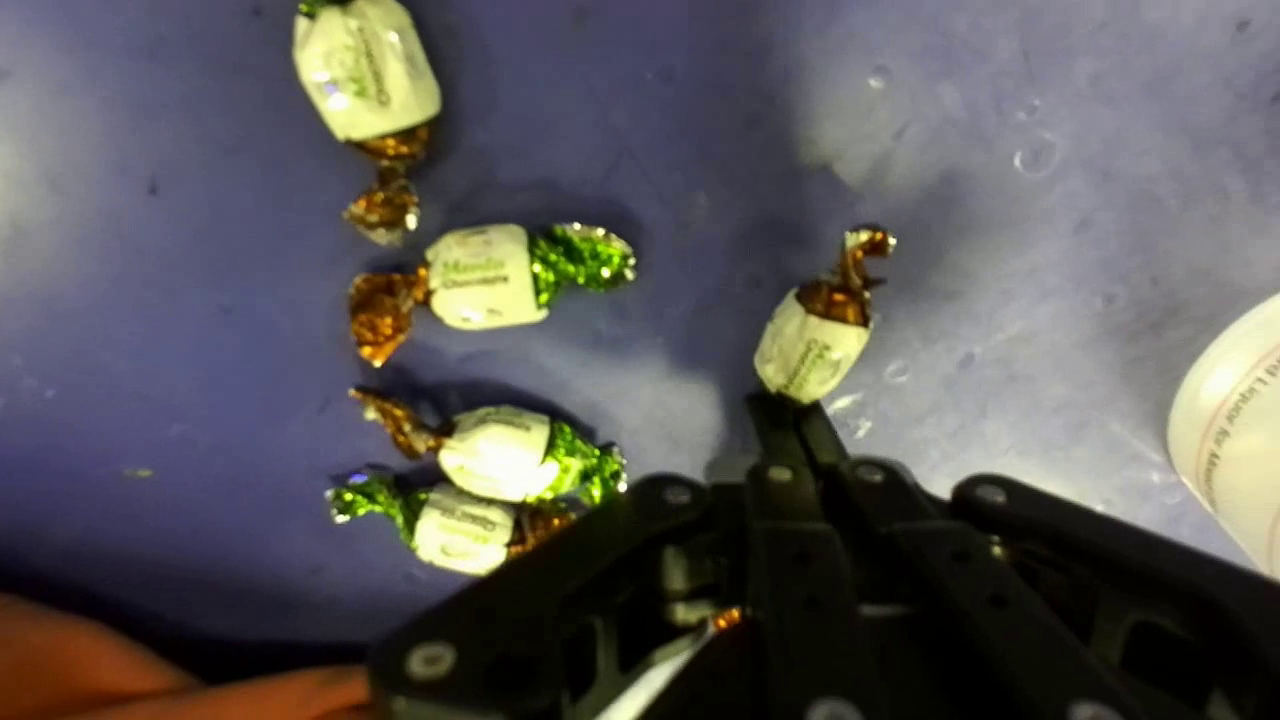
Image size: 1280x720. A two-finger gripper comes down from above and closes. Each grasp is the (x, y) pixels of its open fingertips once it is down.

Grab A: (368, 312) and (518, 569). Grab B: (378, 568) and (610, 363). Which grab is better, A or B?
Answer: B

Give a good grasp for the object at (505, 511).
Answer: [[433, 571], [512, 350]]

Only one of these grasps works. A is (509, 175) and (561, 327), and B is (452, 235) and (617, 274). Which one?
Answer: A

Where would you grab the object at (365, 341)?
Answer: [[452, 163], [522, 356]]

